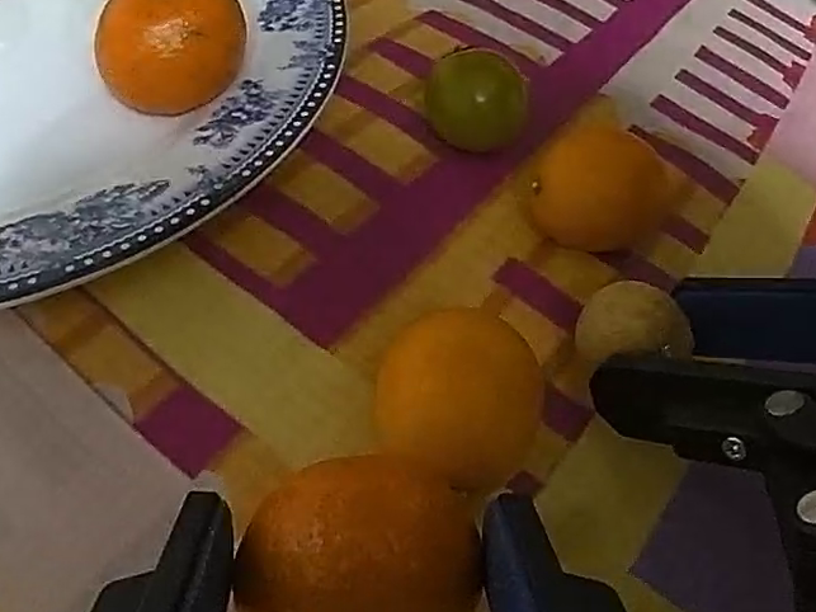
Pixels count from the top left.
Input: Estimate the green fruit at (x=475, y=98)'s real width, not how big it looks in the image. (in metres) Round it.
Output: 0.03 metres
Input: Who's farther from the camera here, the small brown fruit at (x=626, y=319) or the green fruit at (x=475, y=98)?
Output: the green fruit
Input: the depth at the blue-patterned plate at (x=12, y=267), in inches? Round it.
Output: 6 inches
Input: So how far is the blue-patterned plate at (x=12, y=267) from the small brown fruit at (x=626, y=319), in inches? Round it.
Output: 5 inches
